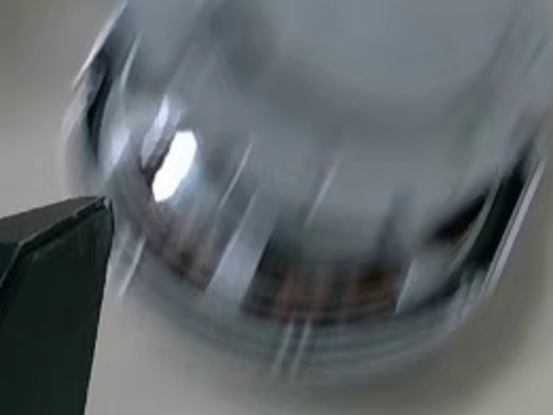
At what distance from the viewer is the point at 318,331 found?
155mm

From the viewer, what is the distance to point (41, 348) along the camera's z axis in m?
0.076

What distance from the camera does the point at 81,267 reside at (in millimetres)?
90

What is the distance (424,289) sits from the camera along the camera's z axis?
0.510ft
